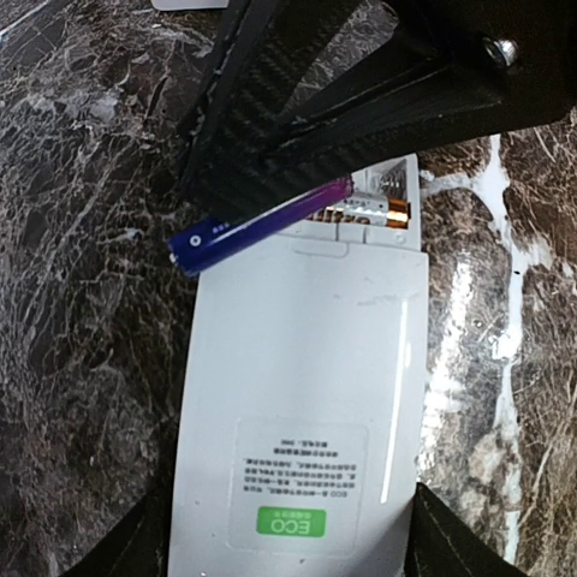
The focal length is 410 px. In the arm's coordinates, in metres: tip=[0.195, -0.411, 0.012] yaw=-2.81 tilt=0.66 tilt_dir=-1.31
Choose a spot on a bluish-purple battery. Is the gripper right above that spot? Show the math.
Bluish-purple battery: pixel (207, 243)
Going straight down, the gripper lands at: (288, 508)
Error right in the picture ≈ -0.017 m
Error up in the picture ≈ 0.062 m
Picture right, in the arm's axes = (cos(yaw), sin(yaw)) = (cos(-2.81), sin(-2.81)) = (-0.946, -0.326)
Picture up, in the arm's axes = (-sin(yaw), cos(yaw)) = (0.326, -0.946)
Move = error right · picture right + error up · picture up = -0.017 · (-0.946, -0.326) + 0.062 · (0.326, -0.946) = (0.036, -0.053) m
New position = tip + move = (0.195, -0.411) + (0.036, -0.053) = (0.231, -0.464) m
Distance to move = √(0.036² + (-0.053)²) = 0.064 m
Lined up (within 0.02 m)? 0.064 ≥ 0.02, so no
